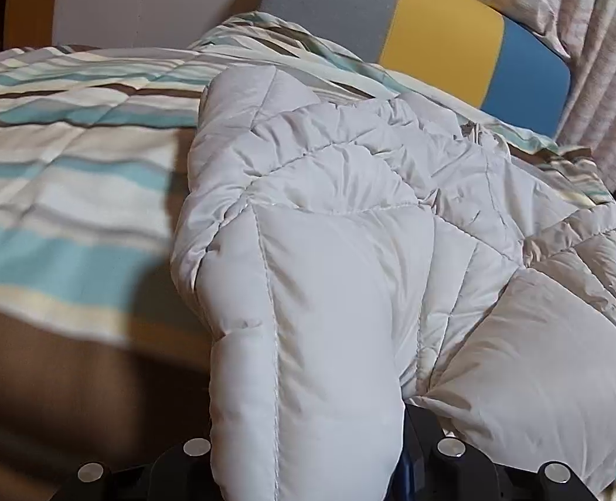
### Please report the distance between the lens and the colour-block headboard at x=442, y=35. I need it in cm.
92.7 cm.

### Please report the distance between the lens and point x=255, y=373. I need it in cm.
7.4 cm.

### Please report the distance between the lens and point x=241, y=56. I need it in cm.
55.9 cm.

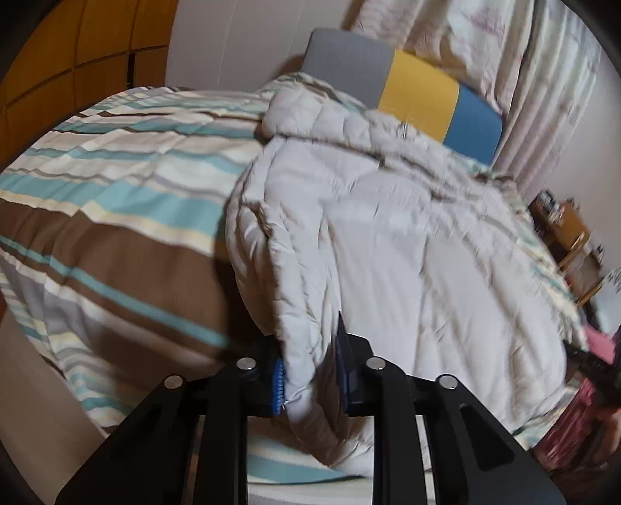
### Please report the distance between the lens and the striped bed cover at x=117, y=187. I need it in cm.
16.5 cm.

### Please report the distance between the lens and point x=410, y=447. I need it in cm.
4.1 cm.

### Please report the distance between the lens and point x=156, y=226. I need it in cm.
15.8 cm.

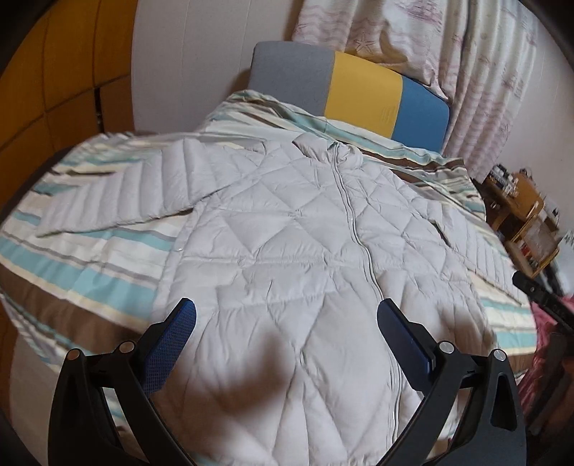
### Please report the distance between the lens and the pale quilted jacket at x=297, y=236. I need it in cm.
29.0 cm.

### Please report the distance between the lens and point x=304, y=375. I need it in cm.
16.6 cm.

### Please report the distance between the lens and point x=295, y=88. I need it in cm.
85.9 cm.

